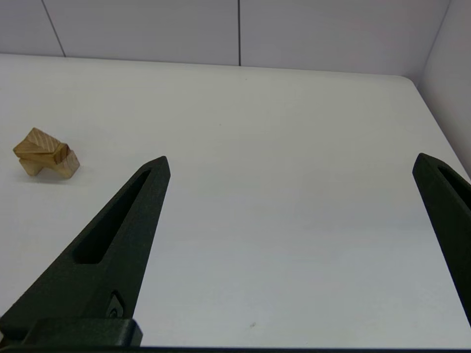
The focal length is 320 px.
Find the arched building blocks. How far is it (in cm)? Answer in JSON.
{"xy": [55, 167], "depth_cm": 41.5}
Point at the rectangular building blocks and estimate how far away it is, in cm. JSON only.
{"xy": [42, 152], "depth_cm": 40.6}
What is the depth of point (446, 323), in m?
0.30
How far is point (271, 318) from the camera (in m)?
0.30
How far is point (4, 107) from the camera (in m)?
0.56
